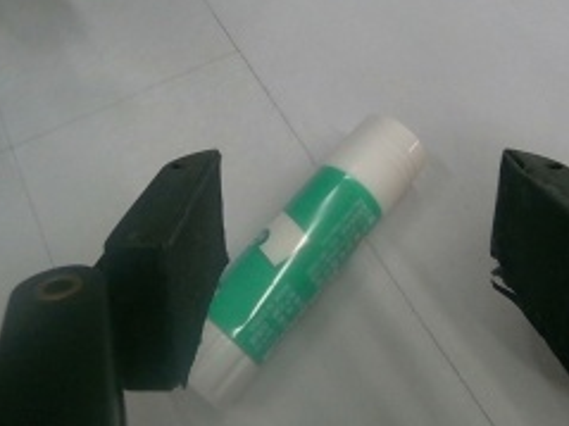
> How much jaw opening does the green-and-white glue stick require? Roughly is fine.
2 centimeters
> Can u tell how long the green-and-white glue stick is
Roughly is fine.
10 centimeters
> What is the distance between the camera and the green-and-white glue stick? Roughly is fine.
14 centimeters
